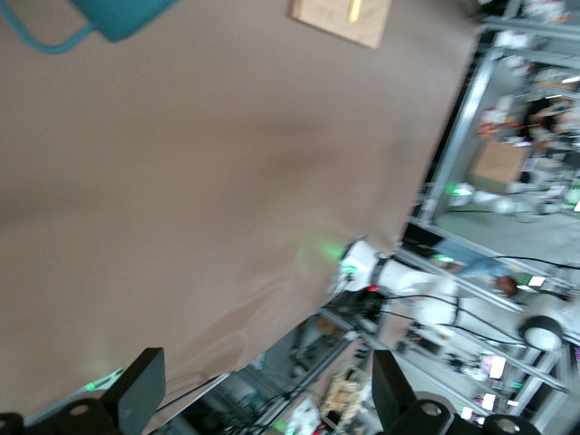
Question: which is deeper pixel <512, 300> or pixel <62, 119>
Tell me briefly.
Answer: Pixel <512, 300>, it's more distant.

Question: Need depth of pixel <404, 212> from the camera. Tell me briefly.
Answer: Estimated at 1960 millimetres.

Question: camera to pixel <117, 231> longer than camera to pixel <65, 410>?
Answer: yes

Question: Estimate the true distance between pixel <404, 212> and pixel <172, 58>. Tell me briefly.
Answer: I get 1697 millimetres.

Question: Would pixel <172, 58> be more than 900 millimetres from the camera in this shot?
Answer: no

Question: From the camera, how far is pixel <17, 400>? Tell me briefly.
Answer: Around 491 millimetres.

